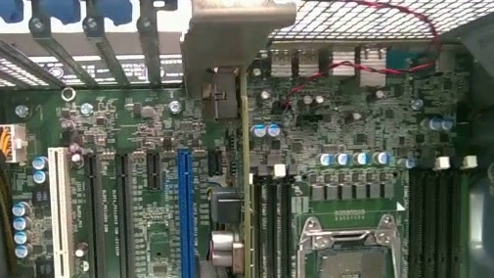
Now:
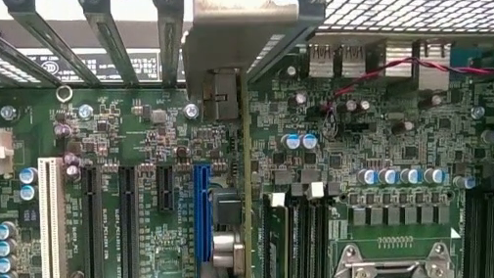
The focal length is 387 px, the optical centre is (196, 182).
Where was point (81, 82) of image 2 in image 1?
[82, 84]
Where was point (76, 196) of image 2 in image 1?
[80, 179]
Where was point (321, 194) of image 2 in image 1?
[283, 174]
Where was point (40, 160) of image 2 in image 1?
[50, 149]
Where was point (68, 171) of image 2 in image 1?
[73, 159]
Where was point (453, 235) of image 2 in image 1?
[399, 208]
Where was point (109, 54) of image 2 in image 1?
[104, 60]
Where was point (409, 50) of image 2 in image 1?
[352, 53]
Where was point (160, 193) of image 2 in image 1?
[150, 175]
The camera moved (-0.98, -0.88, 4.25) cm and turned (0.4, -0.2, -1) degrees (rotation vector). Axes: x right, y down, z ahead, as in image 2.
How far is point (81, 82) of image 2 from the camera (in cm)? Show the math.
In image 1: (82, 84)
Lens distortion: small
Without the rotation = (82, 84) rotated by (-0.4, 0.2, 1) degrees = (85, 85)
Disparity in x = 85 − 81 = 4 px, too small to triangulate
Depth by eye ≈ 20.3 cm
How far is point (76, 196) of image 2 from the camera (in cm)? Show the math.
In image 1: (80, 179)
Lens distortion: small
Without the rotation = (80, 179) rotated by (-0.4, 0.2, 1) degrees = (82, 180)
Disparity in y = 180 − 196 = -16 px
Pixels from centre = 180 − 182 = -2 px
Depth = (focal length × move down − pixels from centre × move ahead) / disparity = (387 × (-0.88) − (-2) × 4.25) / (-16) = (-340.56 − (-8.5)) / (-16) = -332.06 / (-16) = 20.8 cm
